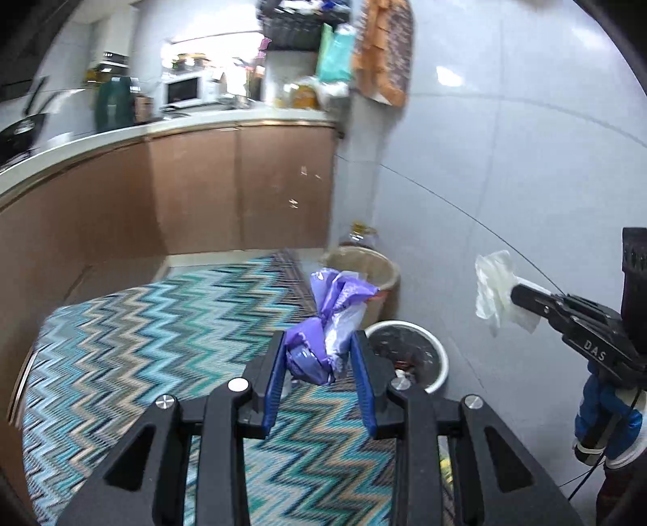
measured distance the point at (449, 145) to the point at (261, 224) (cm): 93
Euclidean the crumpled purple wrapper @ (323, 323)–the white bin @ (409, 356) (cm): 65
lens-to-white bin @ (409, 356) distance (cm): 68
the point at (453, 427) → the point at (406, 412) length (cm): 2
